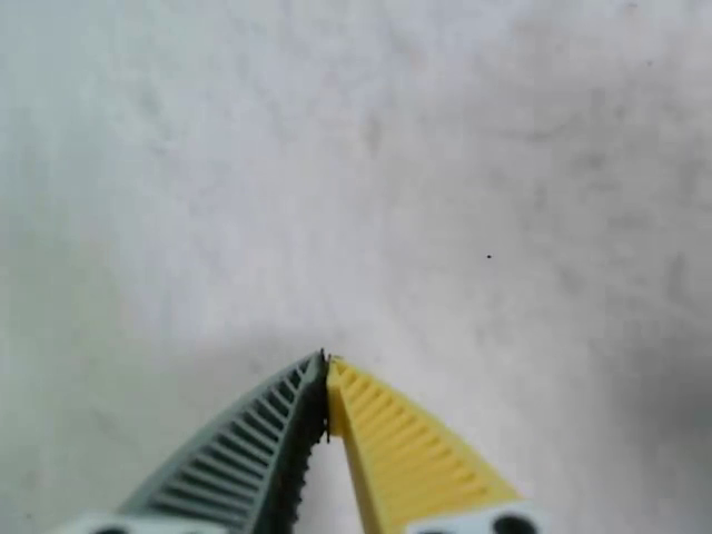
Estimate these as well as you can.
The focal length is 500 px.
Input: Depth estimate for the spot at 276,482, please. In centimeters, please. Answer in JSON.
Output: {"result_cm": 8.6}
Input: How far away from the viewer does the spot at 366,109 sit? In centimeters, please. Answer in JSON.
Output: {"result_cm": 15.9}
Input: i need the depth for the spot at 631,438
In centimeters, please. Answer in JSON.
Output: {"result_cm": 13.3}
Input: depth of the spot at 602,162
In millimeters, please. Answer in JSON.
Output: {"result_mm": 148}
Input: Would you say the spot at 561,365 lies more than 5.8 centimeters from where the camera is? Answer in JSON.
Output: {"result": true}
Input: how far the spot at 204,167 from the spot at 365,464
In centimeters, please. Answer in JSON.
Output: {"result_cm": 10.8}
